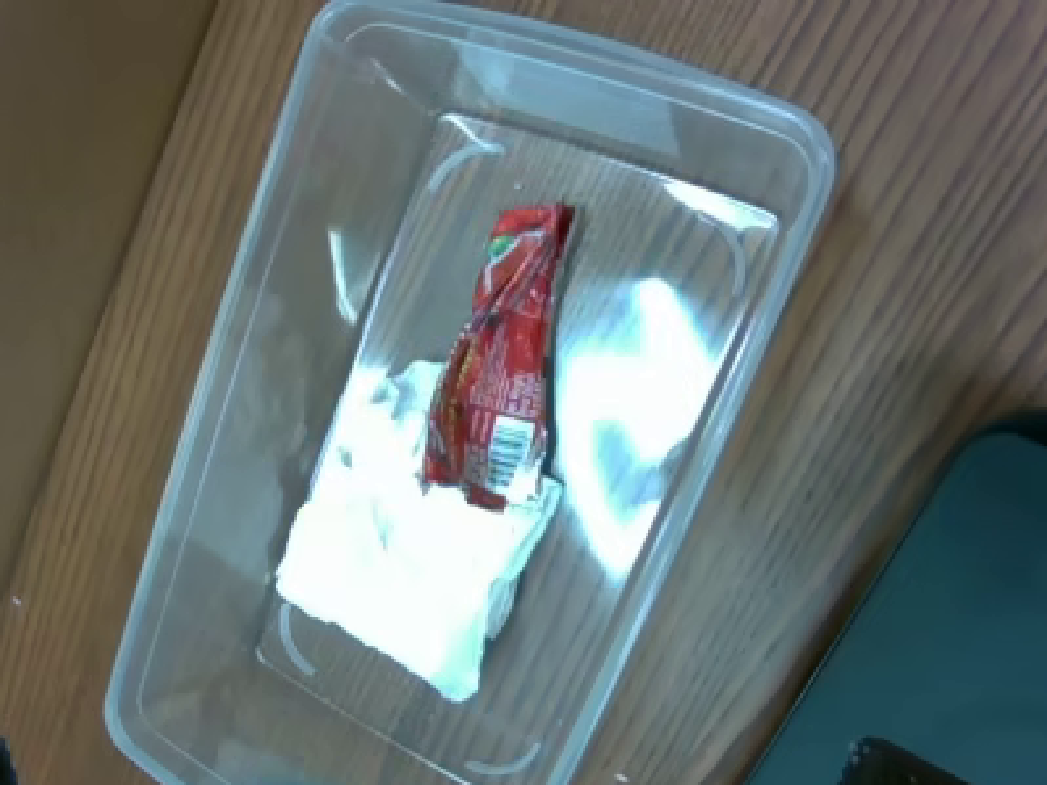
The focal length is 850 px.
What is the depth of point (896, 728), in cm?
33.6
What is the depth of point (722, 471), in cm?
35.5
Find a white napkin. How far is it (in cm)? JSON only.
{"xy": [405, 563], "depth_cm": 40.3}
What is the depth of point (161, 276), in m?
0.454
